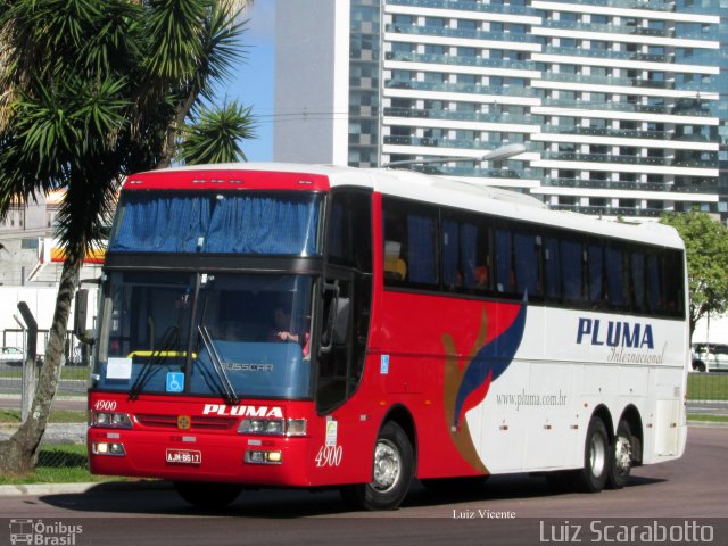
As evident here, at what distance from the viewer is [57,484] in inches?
699

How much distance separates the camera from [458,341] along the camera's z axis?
17531 millimetres

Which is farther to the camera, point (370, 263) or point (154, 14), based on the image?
point (154, 14)

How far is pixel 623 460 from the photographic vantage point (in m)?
22.0

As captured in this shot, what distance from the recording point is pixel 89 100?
58.5ft

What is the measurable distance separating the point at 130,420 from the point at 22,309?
16.2 feet

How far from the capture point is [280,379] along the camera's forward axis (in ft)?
47.7

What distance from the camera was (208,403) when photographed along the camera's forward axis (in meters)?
14.7

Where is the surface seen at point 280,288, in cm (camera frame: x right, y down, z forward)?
(-83, 15, 1478)

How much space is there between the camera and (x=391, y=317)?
16.1 meters

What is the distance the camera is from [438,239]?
1720 cm

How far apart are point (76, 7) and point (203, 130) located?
7.75ft

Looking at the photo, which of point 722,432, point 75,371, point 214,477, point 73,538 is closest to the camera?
point 73,538

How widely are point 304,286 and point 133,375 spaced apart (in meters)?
1.99

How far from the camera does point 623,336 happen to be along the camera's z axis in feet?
71.8

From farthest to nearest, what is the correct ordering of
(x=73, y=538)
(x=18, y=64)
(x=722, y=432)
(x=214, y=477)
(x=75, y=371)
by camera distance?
(x=75, y=371) → (x=722, y=432) → (x=18, y=64) → (x=214, y=477) → (x=73, y=538)

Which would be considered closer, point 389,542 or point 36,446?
point 389,542

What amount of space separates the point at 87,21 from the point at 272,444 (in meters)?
6.60

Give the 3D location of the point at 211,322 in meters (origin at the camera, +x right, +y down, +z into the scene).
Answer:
(-1.53, 0.50, 14.84)

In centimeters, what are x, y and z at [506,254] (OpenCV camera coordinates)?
(181, -24, 1875)

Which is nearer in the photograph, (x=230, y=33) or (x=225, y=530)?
(x=225, y=530)

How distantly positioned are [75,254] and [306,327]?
516cm

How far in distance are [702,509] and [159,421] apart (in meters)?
6.65
